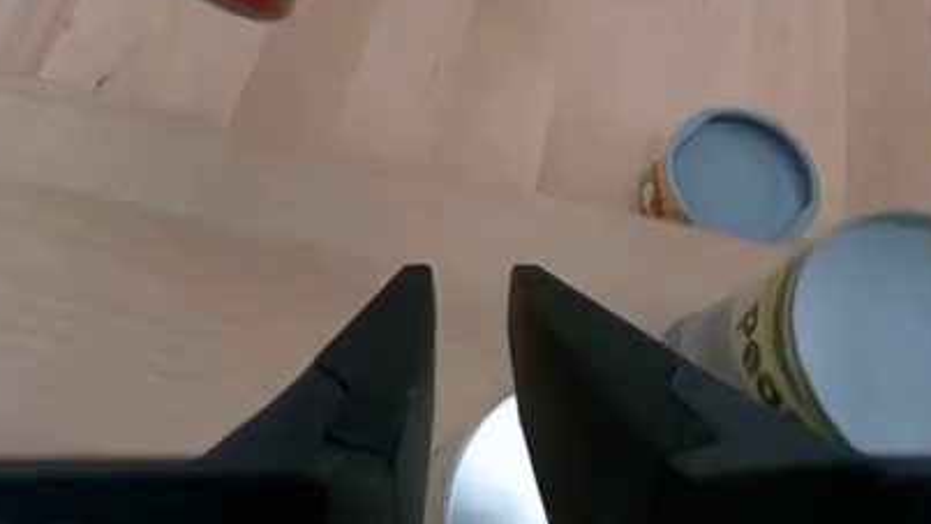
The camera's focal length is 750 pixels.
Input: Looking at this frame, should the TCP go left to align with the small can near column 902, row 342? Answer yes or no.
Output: No
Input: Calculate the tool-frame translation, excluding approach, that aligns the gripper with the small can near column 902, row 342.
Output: Right 107 mm, then down 44 mm
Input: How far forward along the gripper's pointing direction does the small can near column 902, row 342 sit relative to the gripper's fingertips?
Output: 54 mm
